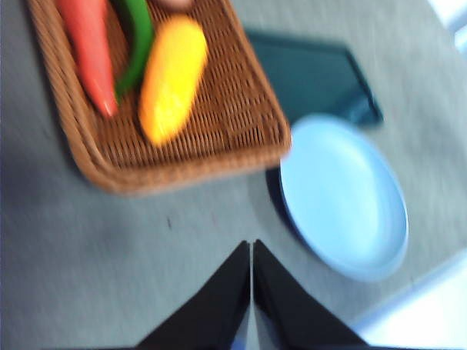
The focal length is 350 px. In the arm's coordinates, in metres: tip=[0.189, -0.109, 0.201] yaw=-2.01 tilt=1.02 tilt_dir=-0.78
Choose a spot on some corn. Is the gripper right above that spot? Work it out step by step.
Corn: pixel (171, 80)
Going straight down, the gripper lands at: (131, 327)
Error right in the picture ≈ -0.016 m (measured in the arm's xy plane; from this camera angle, the point appears right of the landing spot)
Error up in the picture ≈ 0.188 m
Picture right, in the arm's axes = (cos(yaw), sin(yaw)) = (cos(-2.01), sin(-2.01)) = (-0.425, -0.905)
Picture up, in the arm's axes = (-sin(yaw), cos(yaw)) = (0.905, -0.425)
Move = error right * picture right + error up * picture up = -0.016 * (-0.425, -0.905) + 0.188 * (0.905, -0.425) = (0.177, -0.065) m
New position = tip + move = (0.189, -0.109) + (0.177, -0.065) = (0.366, -0.174) m
Distance to move = sqrt(0.177^2 + (-0.065)^2) = 0.189 m
Lined up (within 0.02 m)? 0.189 >= 0.02, so no
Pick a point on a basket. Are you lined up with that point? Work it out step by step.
Basket: pixel (254, 115)
Going straight down, the gripper lands at: (131, 327)
Error right in the picture ≈ 0.076 m
Error up in the picture ≈ 0.198 m
Picture right, in the arm's axes = (cos(yaw), sin(yaw)) = (cos(-2.01), sin(-2.01)) = (-0.425, -0.905)
Picture up, in the arm's axes = (-sin(yaw), cos(yaw)) = (0.905, -0.425)
Move = error right * picture right + error up * picture up = 0.076 * (-0.425, -0.905) + 0.198 * (0.905, -0.425) = (0.147, -0.153) m
New position = tip + move = (0.189, -0.109) + (0.147, -0.153) = (0.336, -0.262) m
Distance to move = sqrt(0.147^2 + (-0.153)^2) = 0.212 m
Lined up (within 0.02 m)? 0.212 >= 0.02, so no
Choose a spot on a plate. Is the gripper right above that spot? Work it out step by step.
Plate: pixel (344, 198)
Going straight down, the gripper lands at: (131, 327)
Error right in the picture ≈ 0.236 m
Error up in the picture ≈ 0.165 m
Picture right, in the arm's axes = (cos(yaw), sin(yaw)) = (cos(-2.01), sin(-2.01)) = (-0.425, -0.905)
Picture up, in the arm's axes = (-sin(yaw), cos(yaw)) = (0.905, -0.425)
Move = error right * picture right + error up * picture up = 0.236 * (-0.425, -0.905) + 0.165 * (0.905, -0.425) = (0.049, -0.284) m
New position = tip + move = (0.189, -0.109) + (0.049, -0.284) = (0.238, -0.393) m
Distance to move = sqrt(0.049^2 + (-0.284)^2) = 0.288 m
Lined up (within 0.02 m)? 0.288 >= 0.02, so no
